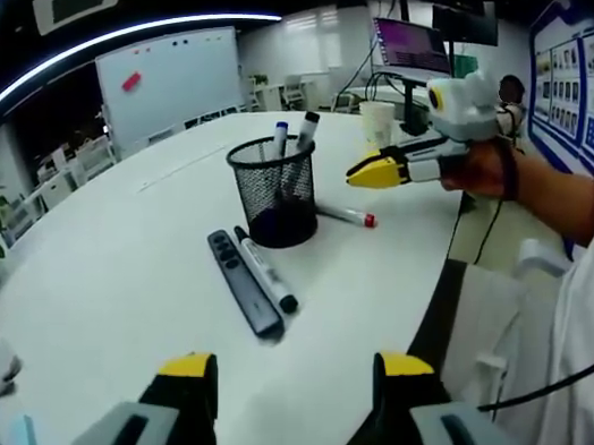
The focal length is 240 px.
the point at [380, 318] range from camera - 170 mm
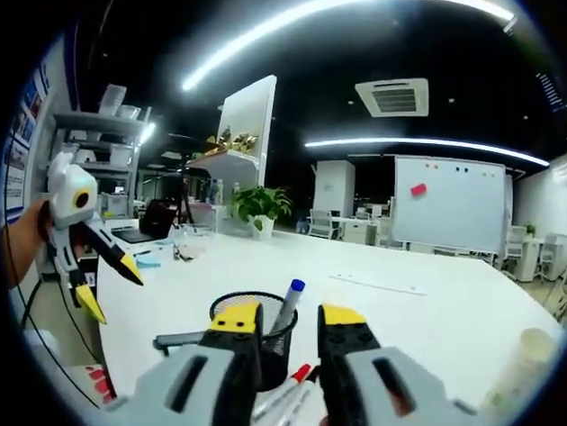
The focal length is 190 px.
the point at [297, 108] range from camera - 3000 mm
